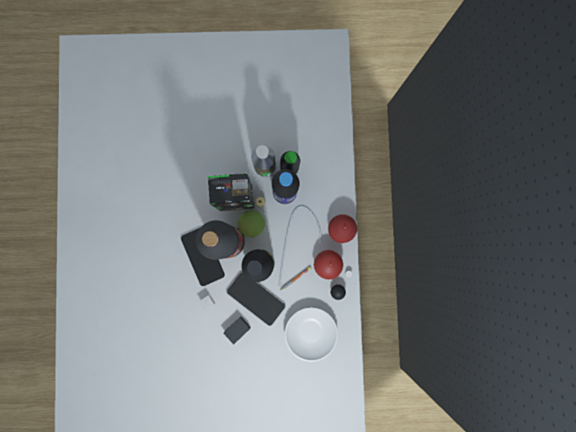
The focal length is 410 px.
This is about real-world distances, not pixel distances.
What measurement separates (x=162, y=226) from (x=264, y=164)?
0.35 m

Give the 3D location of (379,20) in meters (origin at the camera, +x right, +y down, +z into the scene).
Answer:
(0.423, -0.902, 1.890)

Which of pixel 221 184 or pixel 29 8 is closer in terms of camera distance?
pixel 221 184

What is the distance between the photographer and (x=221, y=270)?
3.652 feet

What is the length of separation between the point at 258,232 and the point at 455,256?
574 mm

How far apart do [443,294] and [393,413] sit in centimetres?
76.9

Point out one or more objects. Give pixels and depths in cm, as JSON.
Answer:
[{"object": "bottle", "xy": [264, 160], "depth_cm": 99.6}, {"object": "ball", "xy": [338, 292], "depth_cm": 108.0}, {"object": "bowl", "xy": [311, 334], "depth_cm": 110.7}]

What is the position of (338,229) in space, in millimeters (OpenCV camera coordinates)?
(132, 36, 1067)

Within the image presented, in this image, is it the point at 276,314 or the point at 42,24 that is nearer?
the point at 276,314

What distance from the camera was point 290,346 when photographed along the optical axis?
1.08 metres

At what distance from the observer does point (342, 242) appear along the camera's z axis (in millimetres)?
1083

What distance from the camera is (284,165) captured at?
1041 millimetres

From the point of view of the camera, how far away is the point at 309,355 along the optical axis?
3.559ft

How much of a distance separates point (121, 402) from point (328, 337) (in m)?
0.59

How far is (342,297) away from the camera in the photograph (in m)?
1.09

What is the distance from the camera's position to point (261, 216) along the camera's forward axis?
1084 millimetres

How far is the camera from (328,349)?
1.08m
